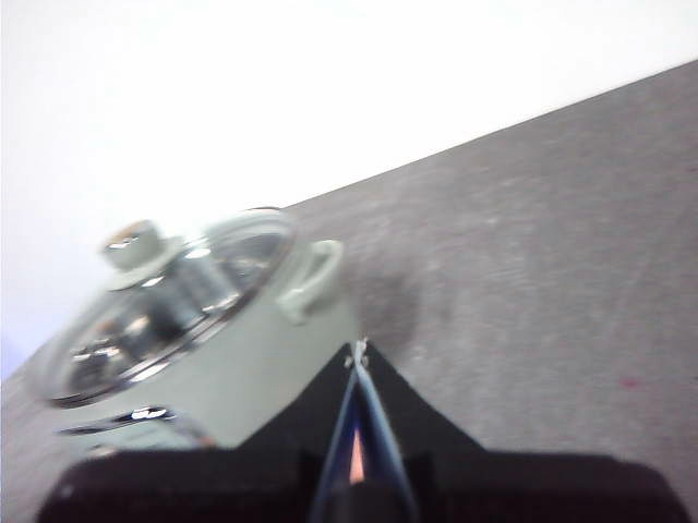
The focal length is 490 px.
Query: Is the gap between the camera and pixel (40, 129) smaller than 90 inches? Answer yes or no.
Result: yes
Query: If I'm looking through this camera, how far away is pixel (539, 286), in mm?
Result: 417 millimeters
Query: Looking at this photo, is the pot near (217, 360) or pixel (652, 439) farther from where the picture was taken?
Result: the pot near (217, 360)
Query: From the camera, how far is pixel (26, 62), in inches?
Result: 33.4 inches
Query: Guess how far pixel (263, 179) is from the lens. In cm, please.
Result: 90.8 centimeters
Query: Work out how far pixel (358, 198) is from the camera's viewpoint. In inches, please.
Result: 31.3 inches
